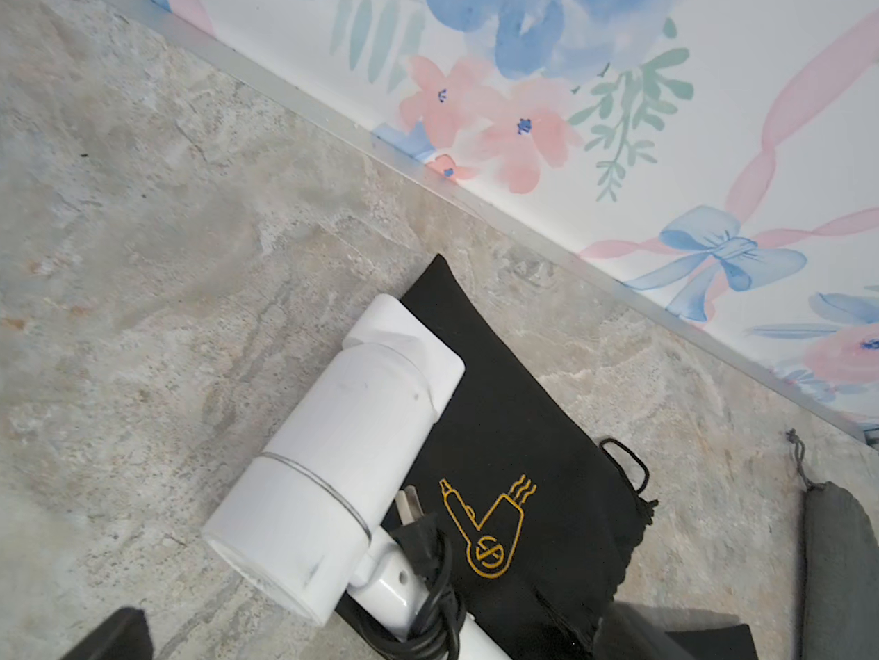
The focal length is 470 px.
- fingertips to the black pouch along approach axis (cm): 18.3
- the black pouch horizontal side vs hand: right
